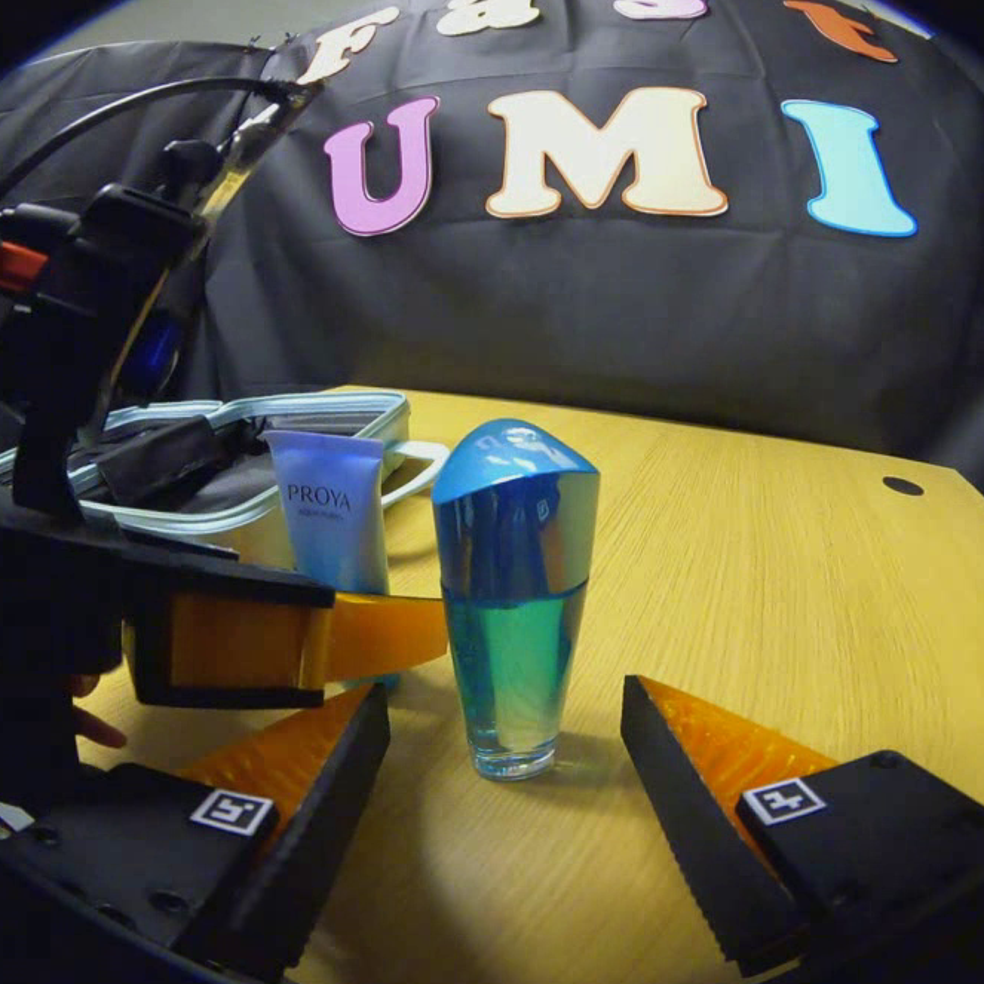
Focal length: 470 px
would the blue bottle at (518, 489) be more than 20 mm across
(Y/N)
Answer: Y
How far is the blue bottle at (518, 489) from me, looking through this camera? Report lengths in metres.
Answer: 0.099 m or so.
